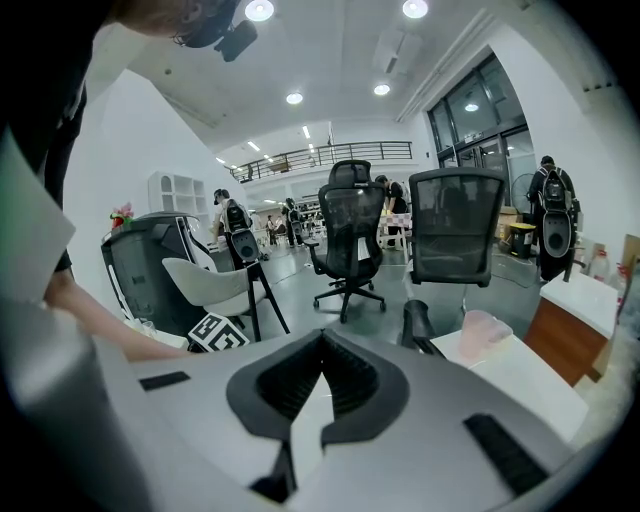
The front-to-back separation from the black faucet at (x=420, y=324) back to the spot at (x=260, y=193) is 5.51 meters.
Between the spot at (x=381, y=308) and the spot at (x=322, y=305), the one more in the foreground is the spot at (x=381, y=308).
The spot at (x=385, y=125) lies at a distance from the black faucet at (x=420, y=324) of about 7.42 meters.
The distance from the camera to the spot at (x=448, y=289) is 1.26 meters.
